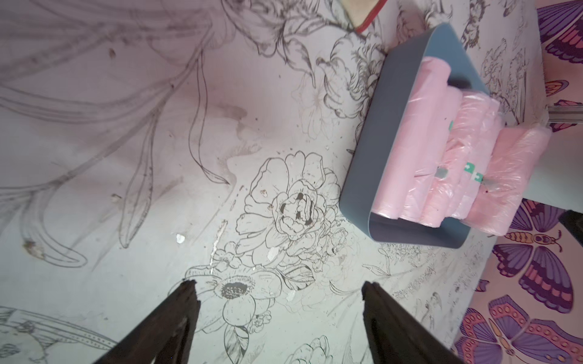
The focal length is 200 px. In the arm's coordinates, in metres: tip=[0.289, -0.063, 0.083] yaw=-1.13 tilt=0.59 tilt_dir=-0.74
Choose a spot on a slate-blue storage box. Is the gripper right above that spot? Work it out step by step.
Slate-blue storage box: pixel (372, 126)
Going straight down, the gripper lands at: (232, 227)
Offset right in the picture ≈ 0.135 m
Offset up in the picture ≈ 0.069 m
Picture right, in the arm's axes = (cos(yaw), sin(yaw)) = (cos(-1.13), sin(-1.13)) = (0.427, -0.904)
Picture up, in the arm's axes = (-sin(yaw), cos(yaw)) = (0.904, 0.427)
Move = offset right × picture right + offset up × picture up = 0.135 × (0.427, -0.904) + 0.069 × (0.904, 0.427) = (0.120, -0.093) m
Goal = tip + move = (0.289, -0.063) + (0.120, -0.093) = (0.409, -0.156) m
Distance to move = √(0.120² + (-0.093)²) = 0.152 m
Lined up (within 0.02 m)? 0.152 ≥ 0.02, so no
